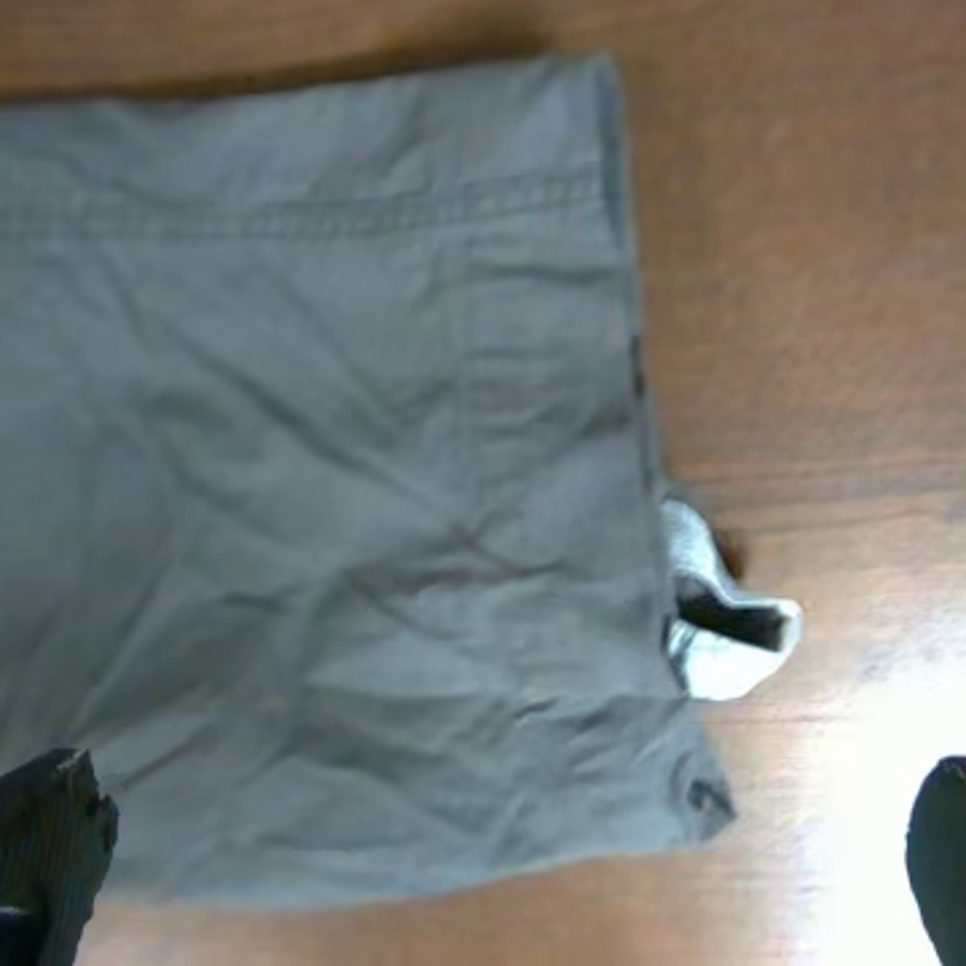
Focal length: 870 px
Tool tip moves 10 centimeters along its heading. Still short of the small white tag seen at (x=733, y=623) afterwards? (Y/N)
Y.

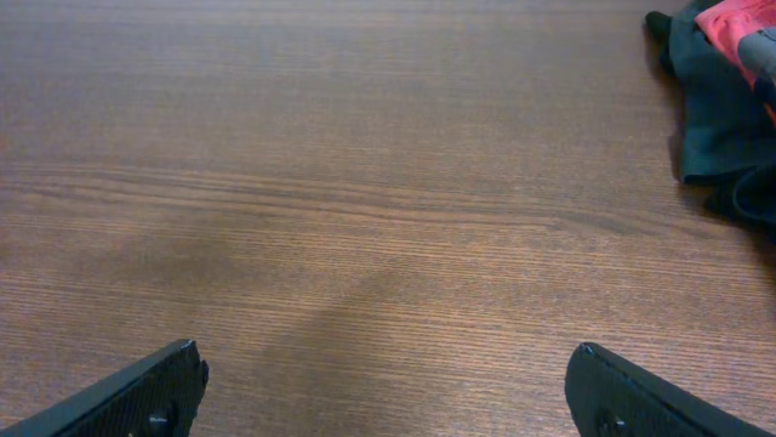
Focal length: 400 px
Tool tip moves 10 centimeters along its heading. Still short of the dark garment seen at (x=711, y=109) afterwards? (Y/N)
Y.

